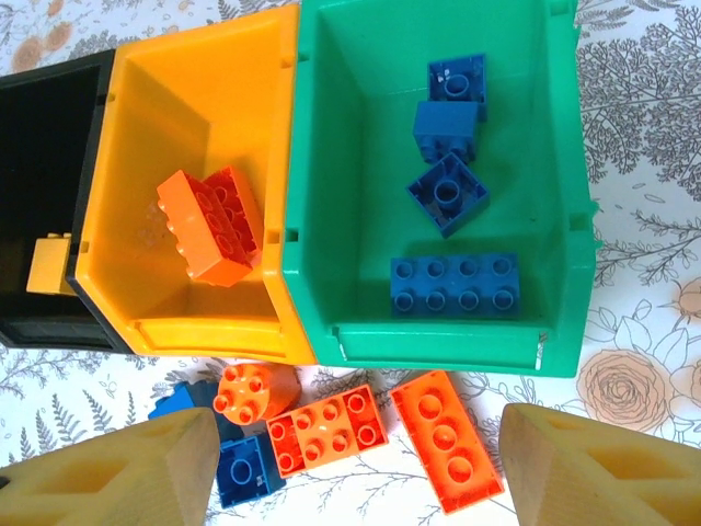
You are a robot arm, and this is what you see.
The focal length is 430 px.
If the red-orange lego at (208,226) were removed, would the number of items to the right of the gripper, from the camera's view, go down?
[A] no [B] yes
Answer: A
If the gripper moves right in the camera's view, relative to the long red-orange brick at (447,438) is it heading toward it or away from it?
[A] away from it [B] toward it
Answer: B
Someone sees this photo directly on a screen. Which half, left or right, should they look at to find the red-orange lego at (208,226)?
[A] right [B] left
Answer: B
